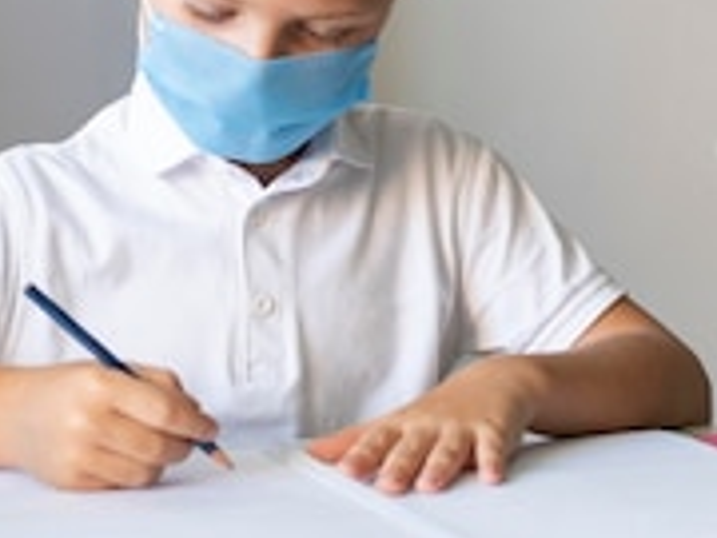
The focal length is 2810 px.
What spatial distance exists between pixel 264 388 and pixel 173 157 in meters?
0.15

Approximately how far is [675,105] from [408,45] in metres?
0.43

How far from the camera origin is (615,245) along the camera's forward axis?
14.5ft

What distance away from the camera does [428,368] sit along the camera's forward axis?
172 cm

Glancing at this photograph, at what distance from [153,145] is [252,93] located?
0.39 feet

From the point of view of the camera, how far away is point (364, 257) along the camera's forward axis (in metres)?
1.70

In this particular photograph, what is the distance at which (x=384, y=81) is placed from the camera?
173 inches

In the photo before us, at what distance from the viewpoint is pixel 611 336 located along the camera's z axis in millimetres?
1685

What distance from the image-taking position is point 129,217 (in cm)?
166

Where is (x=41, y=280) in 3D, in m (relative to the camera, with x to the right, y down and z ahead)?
(-0.19, 0.01, 1.66)

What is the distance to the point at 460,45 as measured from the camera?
4.36m

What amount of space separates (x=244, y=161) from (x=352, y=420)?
169mm

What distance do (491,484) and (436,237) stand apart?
0.36 m

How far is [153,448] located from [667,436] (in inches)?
12.8

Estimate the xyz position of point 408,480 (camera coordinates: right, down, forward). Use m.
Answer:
(0.02, 0.10, 1.39)

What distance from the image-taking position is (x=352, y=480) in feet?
4.57

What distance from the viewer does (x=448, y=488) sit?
1390 millimetres

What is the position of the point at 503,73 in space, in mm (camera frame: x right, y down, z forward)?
(226, -304, 4370)
